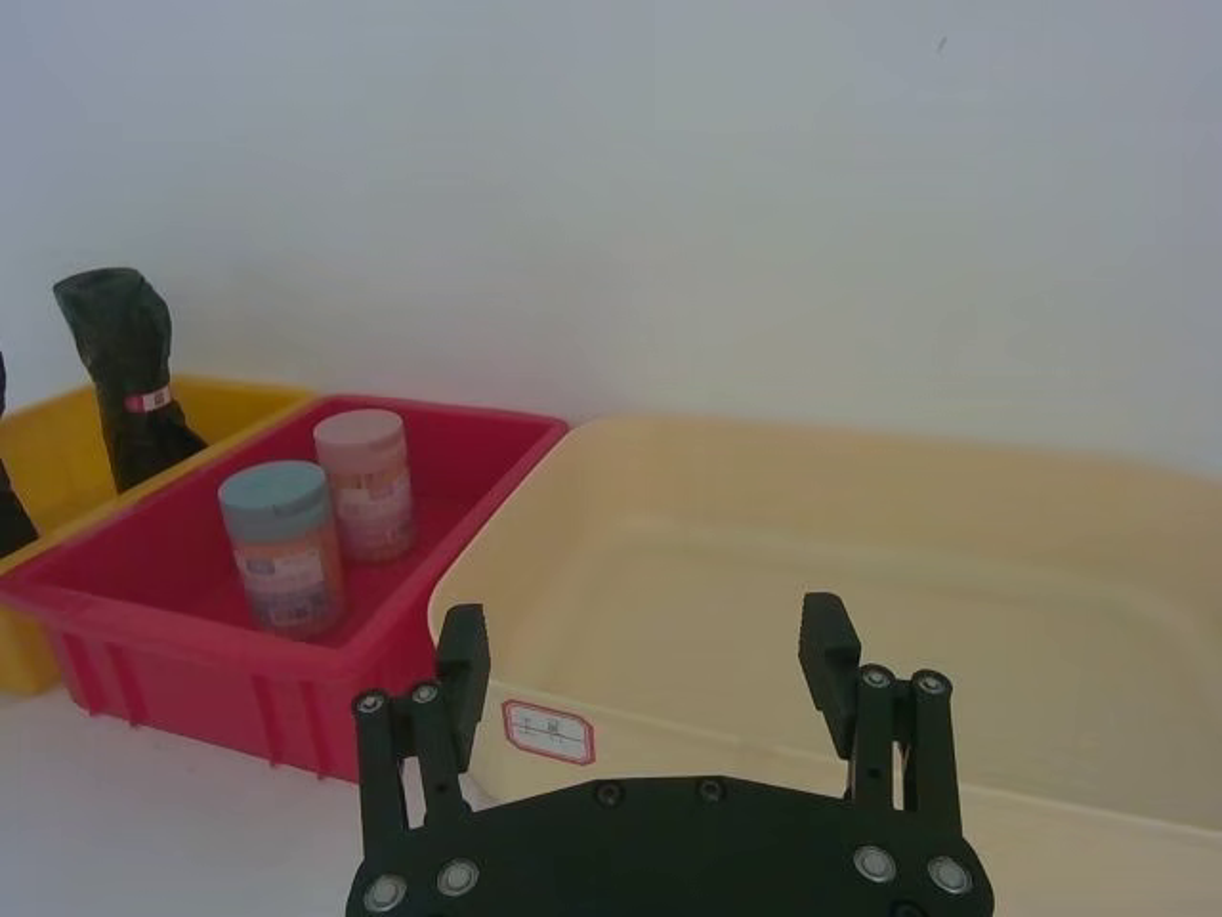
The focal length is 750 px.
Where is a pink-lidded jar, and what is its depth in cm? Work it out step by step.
Location: (363, 444)
Edges: (355, 410), (380, 561)
Size in pixels = sqrt((380 - 355)^2 + (561 - 410)^2) = 153 px
Real size ≈ 9.0 cm
Distance from the camera = focal length * real size / size in pixels = 750 * 9.0 / 153 = 44.1 cm
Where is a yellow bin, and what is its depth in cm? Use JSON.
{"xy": [52, 449], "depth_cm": 50.2}
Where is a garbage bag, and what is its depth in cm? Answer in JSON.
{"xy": [111, 306], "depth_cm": 41.8}
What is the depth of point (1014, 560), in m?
0.412
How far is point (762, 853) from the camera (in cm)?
10.3
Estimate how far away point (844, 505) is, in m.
0.441
